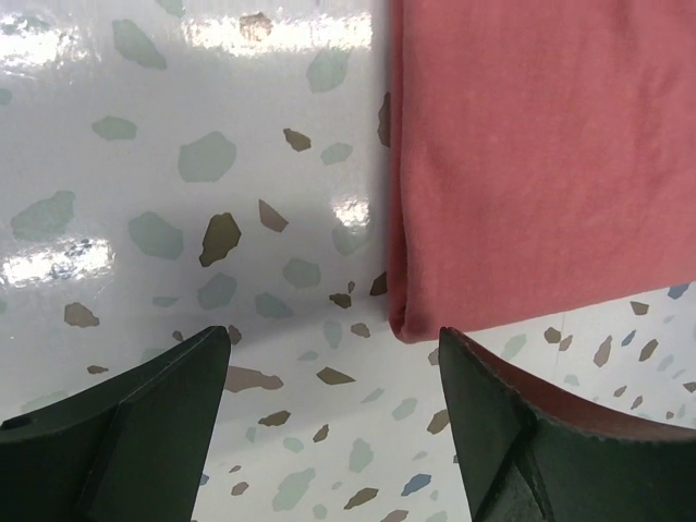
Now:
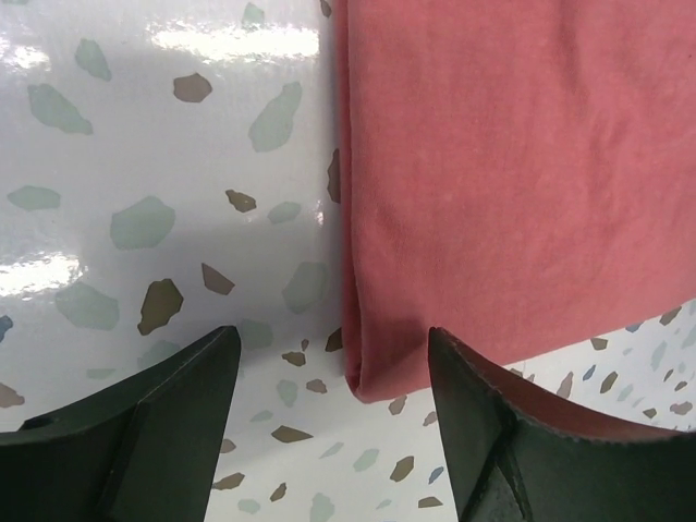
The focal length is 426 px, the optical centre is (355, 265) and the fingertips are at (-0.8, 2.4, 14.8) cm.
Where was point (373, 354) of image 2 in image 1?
[418, 295]
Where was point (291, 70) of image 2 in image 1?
[345, 17]
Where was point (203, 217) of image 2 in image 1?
[261, 154]
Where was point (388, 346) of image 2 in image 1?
[433, 287]
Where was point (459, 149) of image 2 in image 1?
[506, 92]
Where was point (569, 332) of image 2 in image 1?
[611, 285]
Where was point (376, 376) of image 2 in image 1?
[419, 319]
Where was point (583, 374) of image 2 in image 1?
[622, 339]
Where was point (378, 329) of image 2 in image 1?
[424, 269]
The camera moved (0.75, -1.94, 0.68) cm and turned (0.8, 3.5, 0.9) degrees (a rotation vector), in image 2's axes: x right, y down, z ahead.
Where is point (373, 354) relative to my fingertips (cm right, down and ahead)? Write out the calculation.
In image 1: (418, 295)
Lens distortion: small
With the camera's turn undone = (418, 295) rotated by (-0.8, -3.5, -0.9) degrees = (392, 300)
Disparity in y = 300 - 354 = -54 px
Pixels from centre = 300 - 265 = 35 px
Depth = (focal length · move down - pixels from centre · move ahead) / disparity = (426 · (-1.94) - 35 · 0.68) / (-54) = (-826.44 - 23.8) / (-54) = -850.24 / (-54) = 15.7 cm
Right of the camera = (x - centre x) · depth / focal length = (373 - 355) · 15.7 / 426 = 0.7 cm
Down from the camera = (y - centre y) · depth / focal length = (354 - 265) · 15.7 / 426 = 3.3 cm
From the fingertips = (right, down, depth) - fingertips = (0.7, 3.3, 15.7) - (-0.8, 2.4, 14.8) = (1.5, 0.9, 0.9) cm
Would closing now pinch that exact spot? maybe
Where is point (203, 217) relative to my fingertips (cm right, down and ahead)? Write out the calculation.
In image 1: (261, 154)
Lens distortion: small
With the camera's turn undone = (261, 154) rotated by (-0.8, -3.5, -0.9) degrees = (232, 160)
Disparity in y = 160 - 217 = -57 px
Pixels from centre = 160 - 265 = -105 px
Depth = (focal length · move down - pixels from centre · move ahead) / disparity = (426 · (-1.94) - (-105) · 0.68) / (-57) = (-826.44 - (-71.4)) / (-57) = -755.04 / (-57) = 13.2 cm
Right of the camera = (x - centre x) · depth / focal length = (203 - 355) · 13.2 / 426 = -4.7 cm
Down from the camera = (y - centre y) · depth / focal length = (217 - 265) · 13.2 / 426 = -1.5 cm
From the fingertips = (right, down, depth) - fingertips = (-4.7, -1.5, 13.2) - (-0.8, 2.4, 14.8) = (-3.9, -3.9, -1.6) cm
Would closing now pinch that exact spot? no
